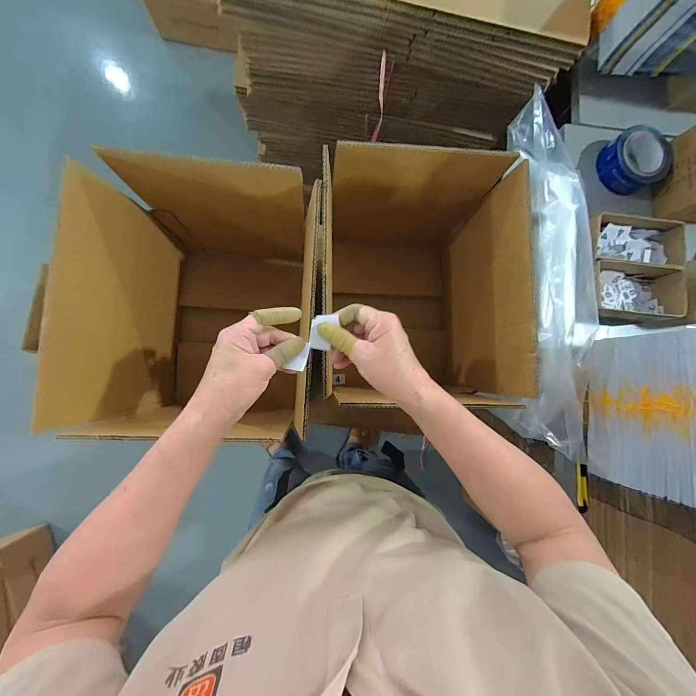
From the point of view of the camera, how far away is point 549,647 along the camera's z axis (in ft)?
0.66

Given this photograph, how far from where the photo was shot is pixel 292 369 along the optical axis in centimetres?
36.5

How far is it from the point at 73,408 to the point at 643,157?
3.549 ft

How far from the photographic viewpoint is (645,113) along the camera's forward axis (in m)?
0.67

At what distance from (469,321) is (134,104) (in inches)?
77.31

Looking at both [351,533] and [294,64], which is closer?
[351,533]

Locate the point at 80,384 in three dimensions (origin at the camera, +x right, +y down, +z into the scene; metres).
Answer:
(-0.382, 0.052, 0.463)

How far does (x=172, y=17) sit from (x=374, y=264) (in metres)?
1.36

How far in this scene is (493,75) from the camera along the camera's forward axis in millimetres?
624

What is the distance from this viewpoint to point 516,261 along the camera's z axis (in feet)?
1.64

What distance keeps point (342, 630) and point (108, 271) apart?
0.55 m

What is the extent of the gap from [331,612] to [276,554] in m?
0.09

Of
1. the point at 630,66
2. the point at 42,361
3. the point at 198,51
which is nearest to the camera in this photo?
the point at 42,361

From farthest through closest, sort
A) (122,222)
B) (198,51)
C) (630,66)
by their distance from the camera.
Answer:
(198,51)
(630,66)
(122,222)

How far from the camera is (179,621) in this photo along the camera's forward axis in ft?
0.80

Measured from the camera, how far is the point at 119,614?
29.3 centimetres

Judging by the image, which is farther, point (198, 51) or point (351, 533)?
point (198, 51)

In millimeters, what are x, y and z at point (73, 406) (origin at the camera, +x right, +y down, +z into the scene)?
(-382, 81, 452)

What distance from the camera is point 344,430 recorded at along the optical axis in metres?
1.33

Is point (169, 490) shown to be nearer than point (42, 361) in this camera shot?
Yes

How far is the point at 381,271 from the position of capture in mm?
766

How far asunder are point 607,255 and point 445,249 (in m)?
0.30

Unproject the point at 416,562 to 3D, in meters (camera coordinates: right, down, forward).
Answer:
(0.059, 0.185, 0.279)
